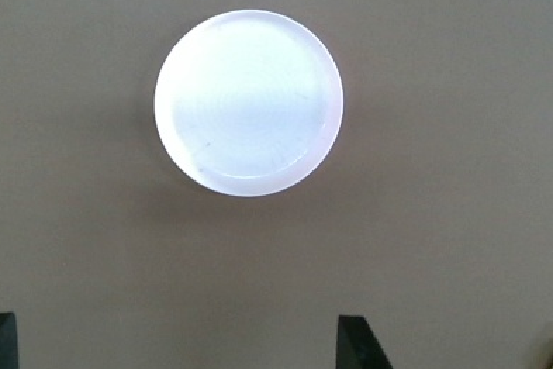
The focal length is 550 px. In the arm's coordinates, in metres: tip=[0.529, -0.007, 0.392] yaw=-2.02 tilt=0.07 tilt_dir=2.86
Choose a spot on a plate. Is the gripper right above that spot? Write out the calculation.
Plate: pixel (248, 103)
Spot straight below the gripper: (199, 117)
Offset right in the image ~ 0.050 m
Offset up in the image ~ 0.014 m
Image right, in the arm's axes = (cos(yaw), sin(yaw)) = (cos(-2.02), sin(-2.02)) = (-0.434, -0.901)
Image up, in the arm's axes = (-sin(yaw), cos(yaw)) = (0.901, -0.434)
Move = offset right * image right + offset up * image up = 0.050 * (-0.434, -0.901) + 0.014 * (0.901, -0.434) = (-0.009, -0.051) m
New position = tip + move = (0.529, -0.007) + (-0.009, -0.051) = (0.520, -0.058) m
Distance to move = sqrt((-0.009)**2 + (-0.051)**2) = 0.052 m
Lined up (within 0.02 m)? 0.052 >= 0.02, so no
